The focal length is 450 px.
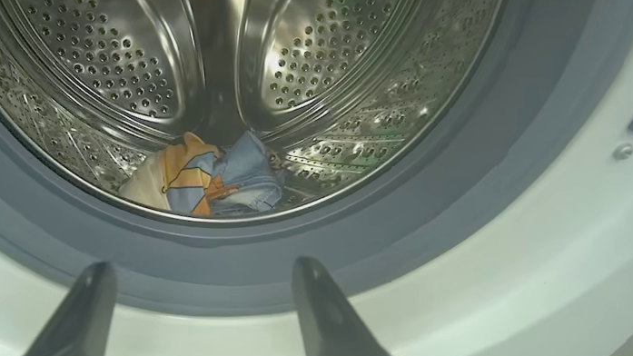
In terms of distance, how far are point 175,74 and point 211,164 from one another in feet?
0.449

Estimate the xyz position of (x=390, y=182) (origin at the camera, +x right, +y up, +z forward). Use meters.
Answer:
(0.044, -0.004, 0.292)

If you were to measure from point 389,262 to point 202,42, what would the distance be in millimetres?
316

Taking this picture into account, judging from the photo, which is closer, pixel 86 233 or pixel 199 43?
pixel 86 233

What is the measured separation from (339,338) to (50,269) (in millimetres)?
192

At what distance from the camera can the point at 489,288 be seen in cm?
29.5

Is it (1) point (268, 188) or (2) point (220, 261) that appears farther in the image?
(1) point (268, 188)

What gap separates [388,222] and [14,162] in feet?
0.696

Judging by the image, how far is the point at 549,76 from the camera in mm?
227

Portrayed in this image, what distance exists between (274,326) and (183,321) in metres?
0.058

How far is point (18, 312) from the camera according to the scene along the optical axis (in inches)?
8.87

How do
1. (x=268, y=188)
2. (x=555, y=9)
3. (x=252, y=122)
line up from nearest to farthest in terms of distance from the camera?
(x=555, y=9)
(x=268, y=188)
(x=252, y=122)

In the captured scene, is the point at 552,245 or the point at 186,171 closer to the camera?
the point at 552,245

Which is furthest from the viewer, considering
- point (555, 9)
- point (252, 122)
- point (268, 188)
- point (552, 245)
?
point (252, 122)

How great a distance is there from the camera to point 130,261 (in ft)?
0.778

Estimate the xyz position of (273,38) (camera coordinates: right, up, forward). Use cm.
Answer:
(-4.6, 14.8, 48.4)

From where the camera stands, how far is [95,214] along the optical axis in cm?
24.4

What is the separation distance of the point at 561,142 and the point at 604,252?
84mm

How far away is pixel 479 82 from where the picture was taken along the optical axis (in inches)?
10.36

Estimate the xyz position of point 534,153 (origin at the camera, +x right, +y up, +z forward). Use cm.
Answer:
(10.1, 1.1, 23.8)

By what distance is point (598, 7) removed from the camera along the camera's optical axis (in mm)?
204

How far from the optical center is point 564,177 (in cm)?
25.8

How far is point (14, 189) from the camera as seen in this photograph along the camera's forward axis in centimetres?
20.1
